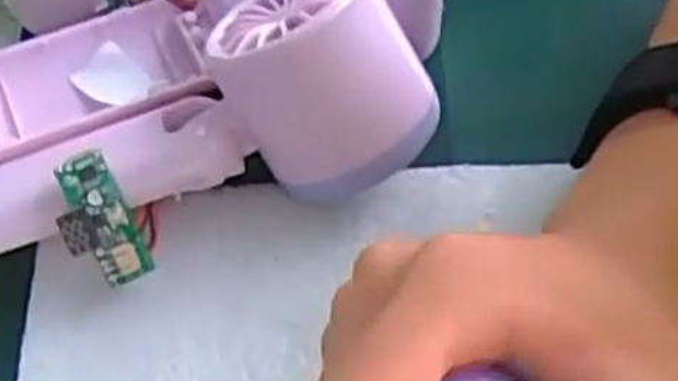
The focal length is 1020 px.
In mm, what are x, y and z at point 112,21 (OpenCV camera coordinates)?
(-77, -58, 352)

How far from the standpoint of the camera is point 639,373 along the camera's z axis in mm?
197

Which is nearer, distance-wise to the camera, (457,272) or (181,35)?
(457,272)

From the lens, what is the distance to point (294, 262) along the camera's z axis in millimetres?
306

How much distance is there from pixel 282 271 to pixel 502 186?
0.074 m

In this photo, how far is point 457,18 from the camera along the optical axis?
1.274 feet

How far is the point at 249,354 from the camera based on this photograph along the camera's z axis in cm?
29.0

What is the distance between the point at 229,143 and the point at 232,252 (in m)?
0.033

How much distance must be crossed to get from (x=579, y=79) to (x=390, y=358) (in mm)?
229

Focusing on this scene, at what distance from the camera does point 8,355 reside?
28.9 cm

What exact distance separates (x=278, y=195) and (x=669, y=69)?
0.392 ft

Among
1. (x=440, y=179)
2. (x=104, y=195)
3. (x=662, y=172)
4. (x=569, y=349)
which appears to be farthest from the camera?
(x=440, y=179)

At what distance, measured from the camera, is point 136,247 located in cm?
29.5

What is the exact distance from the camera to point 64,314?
0.964ft

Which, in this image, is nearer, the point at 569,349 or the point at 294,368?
the point at 569,349

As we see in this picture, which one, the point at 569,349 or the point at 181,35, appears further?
the point at 181,35

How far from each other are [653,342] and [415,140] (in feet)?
0.403

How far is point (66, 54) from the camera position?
347mm

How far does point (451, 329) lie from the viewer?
0.628 feet

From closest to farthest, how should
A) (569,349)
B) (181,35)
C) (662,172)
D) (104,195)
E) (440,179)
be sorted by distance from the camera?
(569,349)
(662,172)
(104,195)
(440,179)
(181,35)

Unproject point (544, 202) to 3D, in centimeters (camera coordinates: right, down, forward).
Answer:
(6.3, 0.4, 31.8)

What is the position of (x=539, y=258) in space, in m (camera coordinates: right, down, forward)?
(0.040, 0.014, 0.208)

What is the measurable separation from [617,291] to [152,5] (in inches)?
8.12
